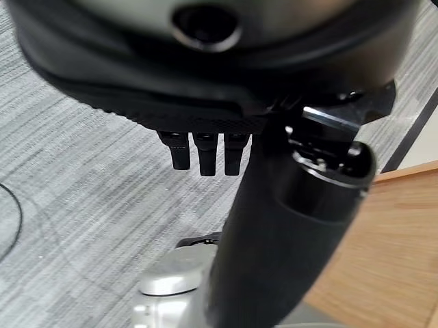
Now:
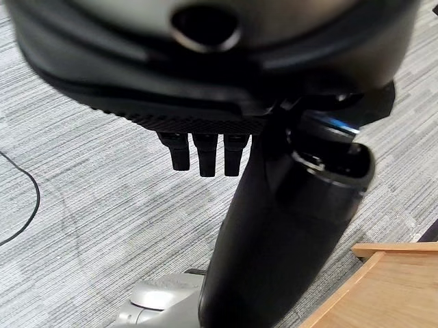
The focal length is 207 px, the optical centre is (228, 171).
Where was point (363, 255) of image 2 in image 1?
hidden
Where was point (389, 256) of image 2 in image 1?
hidden
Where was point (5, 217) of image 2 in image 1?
out of view
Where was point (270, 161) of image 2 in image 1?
on the gripper
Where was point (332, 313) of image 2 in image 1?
hidden
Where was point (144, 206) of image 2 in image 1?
[120, 189]
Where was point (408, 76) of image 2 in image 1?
hidden
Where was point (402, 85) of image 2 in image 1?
hidden
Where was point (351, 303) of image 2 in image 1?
hidden
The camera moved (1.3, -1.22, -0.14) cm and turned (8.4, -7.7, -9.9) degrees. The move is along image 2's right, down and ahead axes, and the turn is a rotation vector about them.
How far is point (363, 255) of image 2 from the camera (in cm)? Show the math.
Same point in image 1: hidden, so can't triangulate
Estimated depth ≈ 57.8 cm
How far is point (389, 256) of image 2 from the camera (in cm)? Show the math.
Same point in image 1: hidden, so can't triangulate
Estimated depth ≈ 47.6 cm
